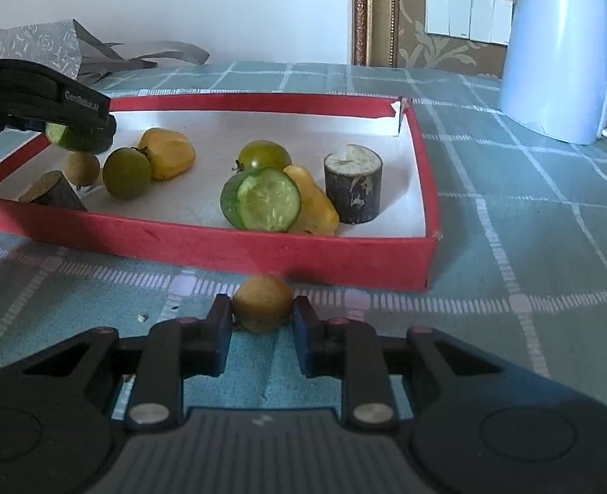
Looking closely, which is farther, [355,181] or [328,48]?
[328,48]

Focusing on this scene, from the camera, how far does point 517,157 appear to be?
0.320 metres

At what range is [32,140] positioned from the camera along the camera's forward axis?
0.268 metres

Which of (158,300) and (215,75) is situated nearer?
(158,300)

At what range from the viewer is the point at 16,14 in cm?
62.5

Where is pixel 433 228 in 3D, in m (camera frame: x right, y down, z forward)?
(0.062, -0.008, 0.176)

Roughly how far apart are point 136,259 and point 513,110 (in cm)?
44.1

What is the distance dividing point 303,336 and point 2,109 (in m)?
0.171

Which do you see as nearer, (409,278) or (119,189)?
(409,278)

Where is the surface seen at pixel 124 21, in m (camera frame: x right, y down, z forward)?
(-0.385, -0.491, 0.663)

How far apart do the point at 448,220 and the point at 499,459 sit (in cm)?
21.2

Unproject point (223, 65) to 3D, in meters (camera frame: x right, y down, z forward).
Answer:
(-0.125, -0.289, 0.554)

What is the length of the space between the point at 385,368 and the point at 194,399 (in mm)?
97

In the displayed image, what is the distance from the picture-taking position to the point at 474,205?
0.256 meters

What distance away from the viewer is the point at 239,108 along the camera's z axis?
1.072 ft

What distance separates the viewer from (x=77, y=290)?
0.604 feet

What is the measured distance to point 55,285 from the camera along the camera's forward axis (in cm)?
18.6

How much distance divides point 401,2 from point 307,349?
661 millimetres

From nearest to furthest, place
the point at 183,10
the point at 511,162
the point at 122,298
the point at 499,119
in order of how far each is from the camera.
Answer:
the point at 122,298, the point at 511,162, the point at 499,119, the point at 183,10

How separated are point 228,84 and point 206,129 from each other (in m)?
0.175

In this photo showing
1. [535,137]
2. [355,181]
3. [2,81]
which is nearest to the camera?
[2,81]

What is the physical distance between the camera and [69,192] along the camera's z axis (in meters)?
0.213

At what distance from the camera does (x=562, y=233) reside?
0.230 m
